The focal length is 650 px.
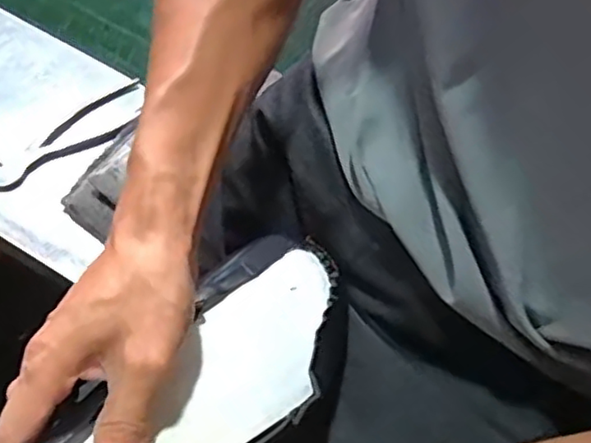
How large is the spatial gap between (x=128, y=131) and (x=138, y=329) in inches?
15.02

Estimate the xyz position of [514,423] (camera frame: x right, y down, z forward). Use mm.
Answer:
(128, 124, 432)

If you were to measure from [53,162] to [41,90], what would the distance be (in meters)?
0.090

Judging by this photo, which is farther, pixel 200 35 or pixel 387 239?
pixel 387 239

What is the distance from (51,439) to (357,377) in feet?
0.709

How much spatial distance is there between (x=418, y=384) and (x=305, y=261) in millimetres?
106

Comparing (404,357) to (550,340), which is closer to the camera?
(550,340)

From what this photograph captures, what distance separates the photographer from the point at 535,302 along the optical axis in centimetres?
38.7

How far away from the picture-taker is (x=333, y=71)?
44.8cm

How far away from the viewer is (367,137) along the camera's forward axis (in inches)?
16.23

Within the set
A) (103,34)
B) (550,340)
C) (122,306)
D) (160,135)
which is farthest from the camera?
(103,34)

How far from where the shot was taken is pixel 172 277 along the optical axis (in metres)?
0.311

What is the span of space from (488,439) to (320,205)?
17.7 centimetres

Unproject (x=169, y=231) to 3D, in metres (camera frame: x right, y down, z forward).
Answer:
(-0.063, 0.005, 0.319)

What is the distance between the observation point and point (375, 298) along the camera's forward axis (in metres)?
0.457

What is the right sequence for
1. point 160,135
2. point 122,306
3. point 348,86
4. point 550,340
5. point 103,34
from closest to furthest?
point 122,306, point 160,135, point 550,340, point 348,86, point 103,34

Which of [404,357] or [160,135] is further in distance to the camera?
[404,357]

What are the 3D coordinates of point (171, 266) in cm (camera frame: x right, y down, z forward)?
(-6.1, 2.2, 31.3)

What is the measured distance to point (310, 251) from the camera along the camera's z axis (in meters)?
0.456

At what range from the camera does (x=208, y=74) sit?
1.159ft

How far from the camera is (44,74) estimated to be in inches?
26.51

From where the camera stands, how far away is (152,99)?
341 mm

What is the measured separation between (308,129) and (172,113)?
131 millimetres
